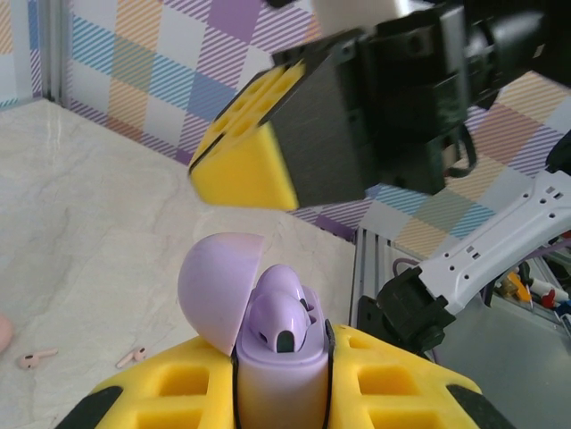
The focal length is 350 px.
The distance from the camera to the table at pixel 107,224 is 52.0 cm.
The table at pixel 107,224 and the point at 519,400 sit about 69.7 cm from each other.
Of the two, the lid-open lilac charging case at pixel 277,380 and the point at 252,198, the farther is the point at 252,198.
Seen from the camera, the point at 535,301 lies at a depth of 81.0 cm.
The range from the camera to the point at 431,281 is 42.0 cm.
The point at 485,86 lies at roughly 17.3 cm from the camera.
